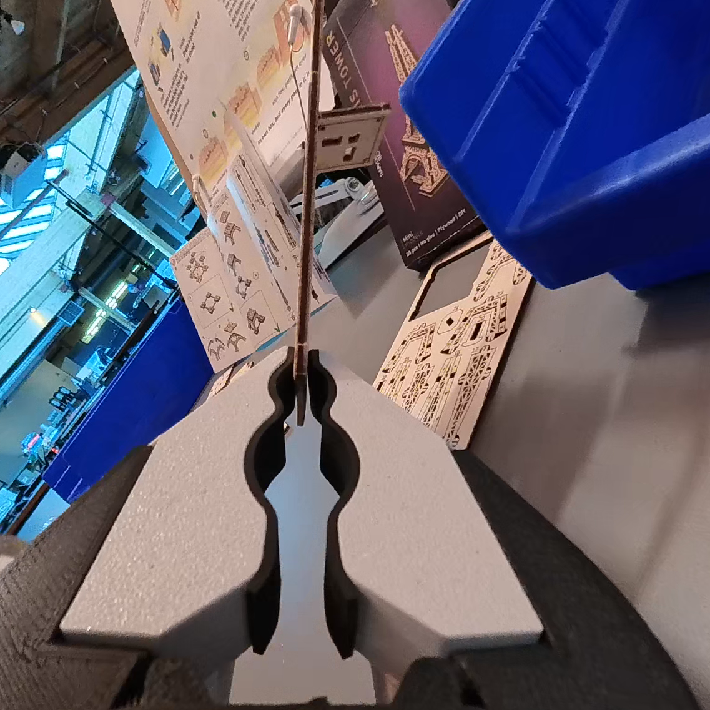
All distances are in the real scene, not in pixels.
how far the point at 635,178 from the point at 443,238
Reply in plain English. The estimated distance from the point at 443,238 to the point at 635,178 is 189 mm.
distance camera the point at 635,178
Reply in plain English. The camera sees the point at 635,178 at a depth of 135 mm.
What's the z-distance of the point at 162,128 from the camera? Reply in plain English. The distance from the camera to the point at 162,128 is 621 mm.
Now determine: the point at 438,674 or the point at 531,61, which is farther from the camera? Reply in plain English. Of the point at 438,674 and the point at 531,61, the one sitting further away is the point at 531,61.
